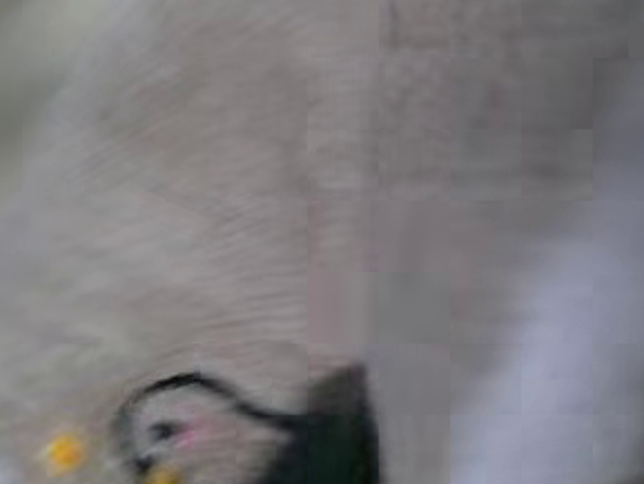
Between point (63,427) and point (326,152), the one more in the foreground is point (326,152).
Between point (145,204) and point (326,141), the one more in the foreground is point (326,141).
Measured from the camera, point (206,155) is 13.0 cm away.
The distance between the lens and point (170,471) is 11.2 cm.
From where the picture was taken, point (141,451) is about 11.9 cm away.
